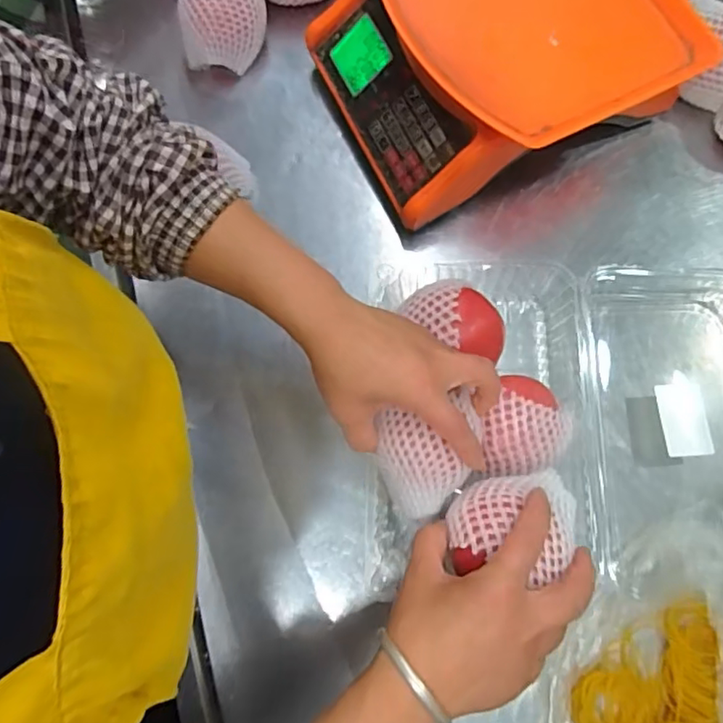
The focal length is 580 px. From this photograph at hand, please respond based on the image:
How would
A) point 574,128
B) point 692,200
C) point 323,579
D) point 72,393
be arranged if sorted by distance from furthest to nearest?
point 692,200, point 323,579, point 574,128, point 72,393

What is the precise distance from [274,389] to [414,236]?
0.197m

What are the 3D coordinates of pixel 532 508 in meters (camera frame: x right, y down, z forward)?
(0.111, 0.094, 0.376)

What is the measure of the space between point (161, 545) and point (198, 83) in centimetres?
52.3

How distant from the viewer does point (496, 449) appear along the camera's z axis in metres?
0.442

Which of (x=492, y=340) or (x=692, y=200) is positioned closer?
(x=492, y=340)

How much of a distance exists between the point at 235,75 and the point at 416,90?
22.1 cm

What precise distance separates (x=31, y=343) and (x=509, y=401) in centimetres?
32.2

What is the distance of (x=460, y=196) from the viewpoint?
0.509 m

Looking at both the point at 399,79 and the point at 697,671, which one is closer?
the point at 697,671

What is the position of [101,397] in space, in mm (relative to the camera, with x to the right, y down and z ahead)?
(-110, 14, 252)

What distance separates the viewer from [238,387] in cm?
54.0

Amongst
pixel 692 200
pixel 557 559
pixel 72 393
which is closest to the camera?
pixel 72 393

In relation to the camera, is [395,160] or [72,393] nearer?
[72,393]

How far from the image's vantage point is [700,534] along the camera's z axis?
1.519 feet

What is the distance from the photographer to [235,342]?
54.1cm

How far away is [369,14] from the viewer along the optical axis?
0.525 metres

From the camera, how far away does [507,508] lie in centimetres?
38.4

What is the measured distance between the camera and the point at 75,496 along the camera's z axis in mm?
227

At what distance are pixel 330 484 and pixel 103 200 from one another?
291 mm

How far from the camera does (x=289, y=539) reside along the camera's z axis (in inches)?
19.85

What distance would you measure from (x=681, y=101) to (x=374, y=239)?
338 mm

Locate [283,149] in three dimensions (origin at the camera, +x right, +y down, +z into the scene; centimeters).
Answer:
(-8.0, -22.0, 58.8)
